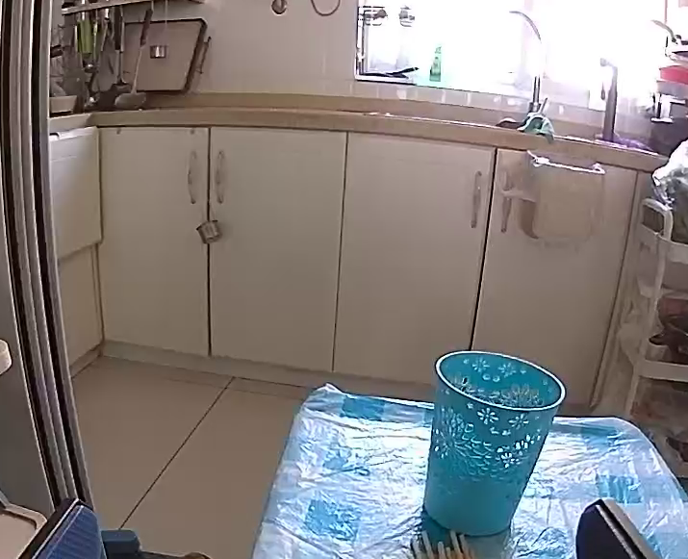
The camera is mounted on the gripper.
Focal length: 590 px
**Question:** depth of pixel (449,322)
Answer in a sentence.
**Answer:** Relative to the camera, pixel (449,322) sits at a depth of 5.1 feet.

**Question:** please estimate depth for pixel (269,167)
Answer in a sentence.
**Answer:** Pixel (269,167) is at a depth of 5.0 feet.

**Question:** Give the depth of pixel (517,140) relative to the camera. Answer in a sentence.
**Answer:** The range from the camera to pixel (517,140) is 4.5 feet.

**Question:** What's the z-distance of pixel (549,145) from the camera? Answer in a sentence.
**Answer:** The depth at pixel (549,145) is 4.4 feet.

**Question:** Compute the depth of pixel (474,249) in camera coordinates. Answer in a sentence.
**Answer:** From where the picture was taken, pixel (474,249) is about 4.8 feet away.

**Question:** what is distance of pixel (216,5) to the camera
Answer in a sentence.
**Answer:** From the viewpoint of this photo, pixel (216,5) is 6.2 feet away.

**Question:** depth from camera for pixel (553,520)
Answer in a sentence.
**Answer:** From where the picture was taken, pixel (553,520) is about 1.9 feet away.

